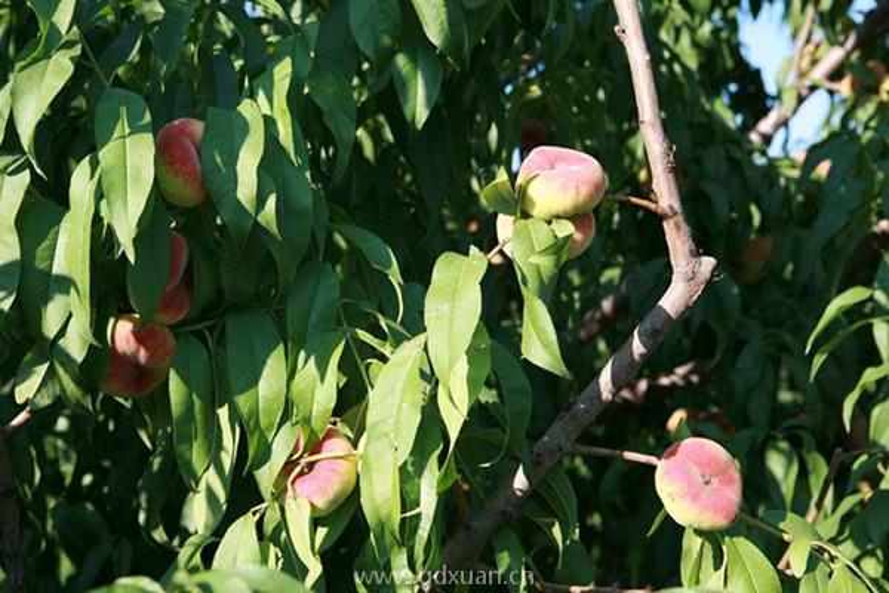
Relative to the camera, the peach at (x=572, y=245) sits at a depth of 1.33m.
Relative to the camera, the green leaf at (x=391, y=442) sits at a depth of 1.21m.
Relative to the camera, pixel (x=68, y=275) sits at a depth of 1.26m.
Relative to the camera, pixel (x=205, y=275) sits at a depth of 1.32m.
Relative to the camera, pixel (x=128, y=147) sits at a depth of 1.23m.
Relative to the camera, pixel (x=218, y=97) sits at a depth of 1.38m.
